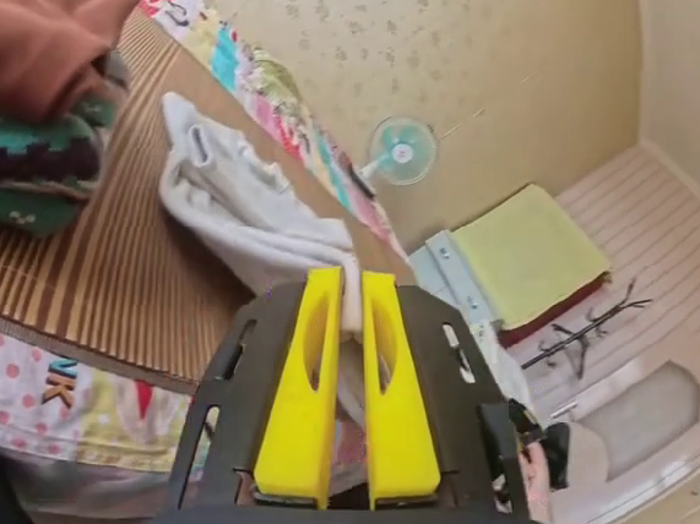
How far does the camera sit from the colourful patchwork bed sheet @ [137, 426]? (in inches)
9.5in.
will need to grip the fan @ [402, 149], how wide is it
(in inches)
14.8in.
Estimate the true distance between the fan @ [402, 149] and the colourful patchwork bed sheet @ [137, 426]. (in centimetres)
185.4cm.
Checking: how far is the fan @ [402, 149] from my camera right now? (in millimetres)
1837mm.
